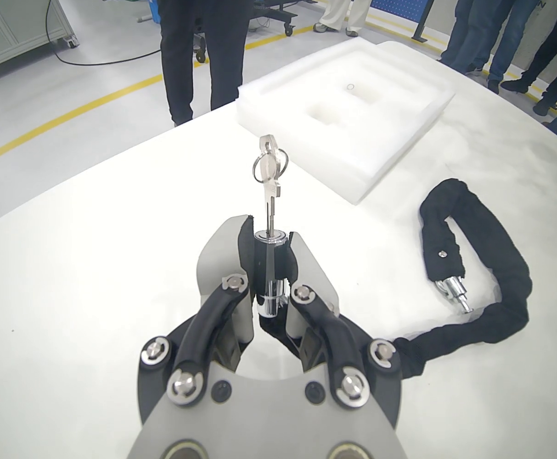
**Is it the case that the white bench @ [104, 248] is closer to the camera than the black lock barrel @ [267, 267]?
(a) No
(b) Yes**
(a) No

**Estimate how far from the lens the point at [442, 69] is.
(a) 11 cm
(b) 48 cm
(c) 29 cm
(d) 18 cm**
(b) 48 cm

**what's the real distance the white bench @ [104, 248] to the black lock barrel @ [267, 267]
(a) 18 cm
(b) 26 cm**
(a) 18 cm

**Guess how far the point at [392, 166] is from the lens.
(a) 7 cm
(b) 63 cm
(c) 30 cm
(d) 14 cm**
(c) 30 cm

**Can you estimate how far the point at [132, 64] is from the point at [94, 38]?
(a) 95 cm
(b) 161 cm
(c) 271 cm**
(a) 95 cm

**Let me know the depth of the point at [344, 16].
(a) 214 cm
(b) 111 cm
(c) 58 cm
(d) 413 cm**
(a) 214 cm

